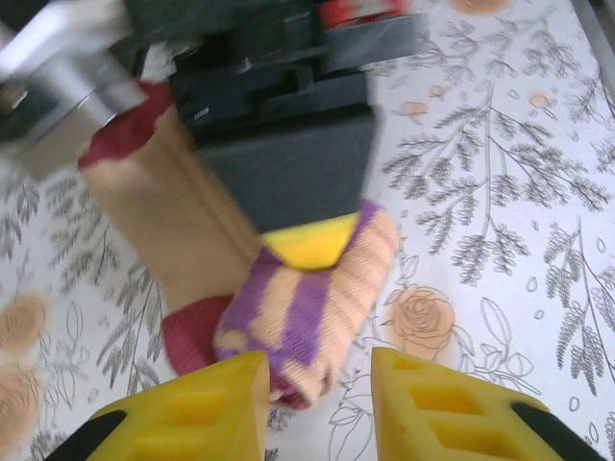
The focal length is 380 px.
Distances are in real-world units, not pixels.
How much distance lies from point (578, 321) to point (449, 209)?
2.80 inches

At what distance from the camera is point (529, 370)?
5.85 inches

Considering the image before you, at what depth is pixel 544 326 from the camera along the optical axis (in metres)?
0.155

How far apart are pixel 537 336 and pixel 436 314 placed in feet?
0.133

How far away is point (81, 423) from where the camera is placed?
0.541 feet

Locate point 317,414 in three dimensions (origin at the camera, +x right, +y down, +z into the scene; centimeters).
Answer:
(0.3, 7.5, 15.3)

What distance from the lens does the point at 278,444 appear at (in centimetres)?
15.0

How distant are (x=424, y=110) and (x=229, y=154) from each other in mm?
142

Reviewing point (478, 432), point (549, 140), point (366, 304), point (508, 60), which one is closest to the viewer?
point (478, 432)

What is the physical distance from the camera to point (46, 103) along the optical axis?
10.6cm

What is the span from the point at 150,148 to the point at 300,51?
14.8 cm

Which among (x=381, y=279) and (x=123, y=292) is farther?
(x=123, y=292)

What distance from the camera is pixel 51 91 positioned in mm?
105

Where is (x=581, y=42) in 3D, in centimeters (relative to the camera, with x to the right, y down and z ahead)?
(15.8, -11.0, 21.6)

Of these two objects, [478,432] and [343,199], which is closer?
[478,432]

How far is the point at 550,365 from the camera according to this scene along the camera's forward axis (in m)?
0.148

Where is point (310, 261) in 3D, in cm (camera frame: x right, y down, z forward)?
(0.0, 1.2, 14.5)

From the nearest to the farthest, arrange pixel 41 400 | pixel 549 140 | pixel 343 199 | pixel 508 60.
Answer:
pixel 343 199 < pixel 41 400 < pixel 549 140 < pixel 508 60

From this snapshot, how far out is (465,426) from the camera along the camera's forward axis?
0.061 m

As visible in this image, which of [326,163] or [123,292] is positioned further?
[123,292]

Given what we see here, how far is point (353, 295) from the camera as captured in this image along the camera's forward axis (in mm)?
144

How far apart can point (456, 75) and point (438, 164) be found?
0.214ft

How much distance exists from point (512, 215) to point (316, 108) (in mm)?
117
